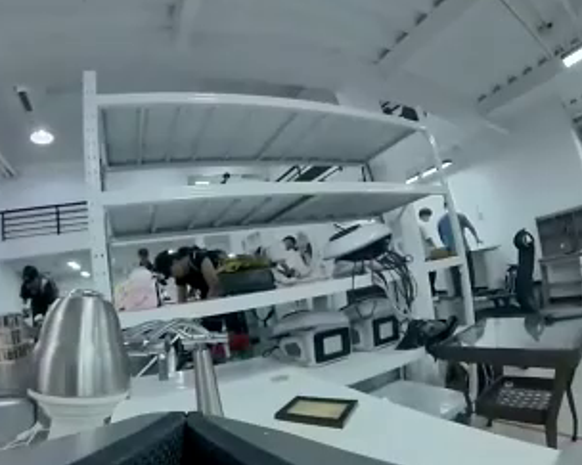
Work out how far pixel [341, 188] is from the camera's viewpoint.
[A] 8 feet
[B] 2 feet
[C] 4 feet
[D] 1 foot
[C] 4 feet
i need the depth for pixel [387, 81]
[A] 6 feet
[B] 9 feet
[B] 9 feet
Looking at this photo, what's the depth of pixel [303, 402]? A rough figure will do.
2 feet
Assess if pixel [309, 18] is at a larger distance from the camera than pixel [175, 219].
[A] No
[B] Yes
[B] Yes
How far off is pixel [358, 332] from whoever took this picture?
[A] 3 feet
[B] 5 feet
[B] 5 feet
